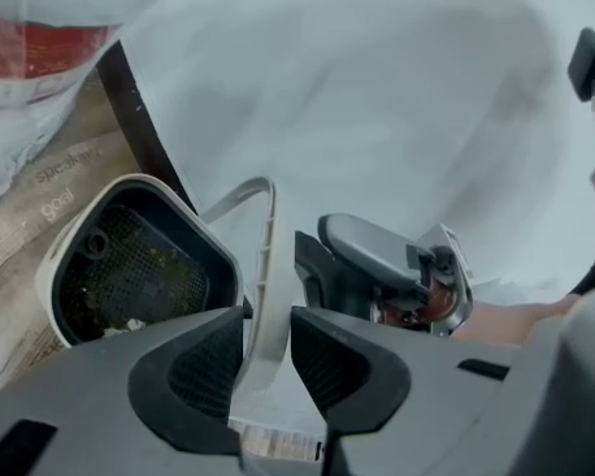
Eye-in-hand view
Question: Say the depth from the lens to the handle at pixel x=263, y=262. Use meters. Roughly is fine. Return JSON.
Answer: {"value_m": 0.10}

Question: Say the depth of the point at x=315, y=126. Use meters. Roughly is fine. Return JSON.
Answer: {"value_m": 0.28}

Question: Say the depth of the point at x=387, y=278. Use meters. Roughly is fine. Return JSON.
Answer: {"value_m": 0.14}

